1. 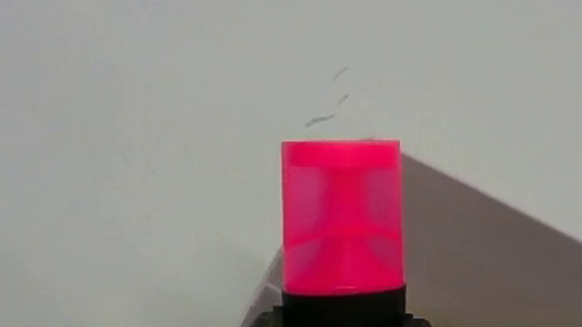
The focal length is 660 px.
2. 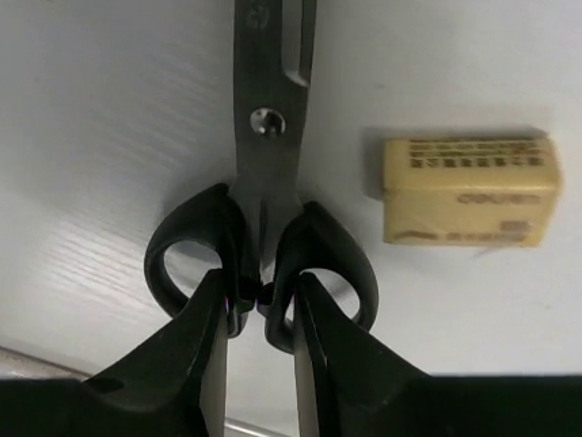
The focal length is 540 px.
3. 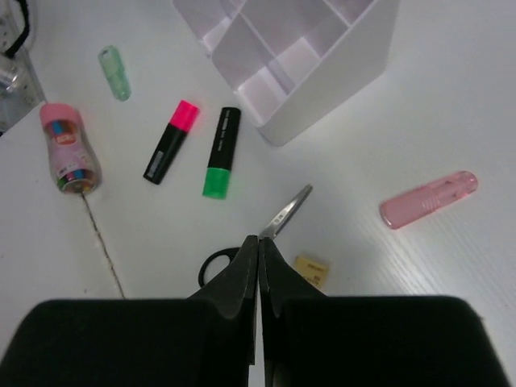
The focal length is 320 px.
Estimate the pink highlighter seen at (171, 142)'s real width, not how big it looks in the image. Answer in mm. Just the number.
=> 25
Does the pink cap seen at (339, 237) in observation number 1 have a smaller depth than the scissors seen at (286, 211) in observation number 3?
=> Yes.
